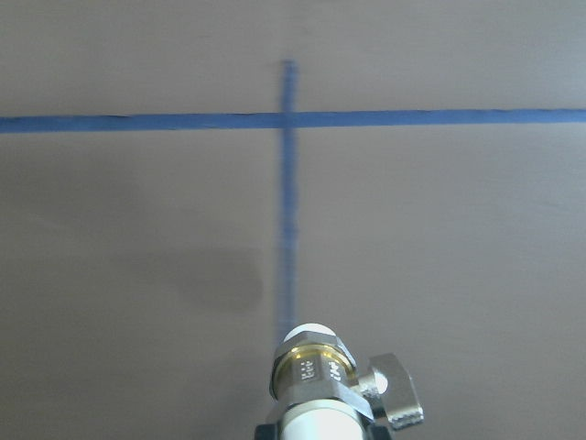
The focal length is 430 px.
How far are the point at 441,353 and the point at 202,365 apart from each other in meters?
0.166

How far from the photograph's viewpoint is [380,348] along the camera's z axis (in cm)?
29.4

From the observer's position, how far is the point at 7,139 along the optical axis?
0.824 feet

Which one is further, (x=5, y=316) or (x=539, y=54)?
(x=539, y=54)

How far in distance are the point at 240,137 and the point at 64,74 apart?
11.0 cm

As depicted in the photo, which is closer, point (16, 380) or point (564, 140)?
point (16, 380)

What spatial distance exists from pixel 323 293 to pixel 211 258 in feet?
0.255

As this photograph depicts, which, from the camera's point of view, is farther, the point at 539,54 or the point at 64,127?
the point at 539,54

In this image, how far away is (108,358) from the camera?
0.267 metres

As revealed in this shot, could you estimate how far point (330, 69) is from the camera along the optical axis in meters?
0.278

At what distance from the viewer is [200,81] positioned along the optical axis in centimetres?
26.5

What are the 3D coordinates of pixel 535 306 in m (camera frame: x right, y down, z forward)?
(0.178, 0.062, 0.312)

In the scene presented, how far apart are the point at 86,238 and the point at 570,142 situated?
339 millimetres

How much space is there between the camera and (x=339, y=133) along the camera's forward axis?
11.07 inches

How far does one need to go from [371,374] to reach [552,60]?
258mm

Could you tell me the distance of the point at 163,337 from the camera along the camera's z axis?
0.891 ft

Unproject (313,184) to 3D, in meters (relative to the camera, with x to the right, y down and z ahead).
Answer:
(0.013, -0.025, 0.281)

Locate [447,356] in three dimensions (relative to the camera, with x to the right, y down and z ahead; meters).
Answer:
(0.110, 0.095, 0.303)

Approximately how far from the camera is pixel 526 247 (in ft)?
1.010

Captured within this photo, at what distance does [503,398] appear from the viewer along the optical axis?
31.3cm

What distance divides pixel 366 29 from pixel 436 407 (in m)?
0.266
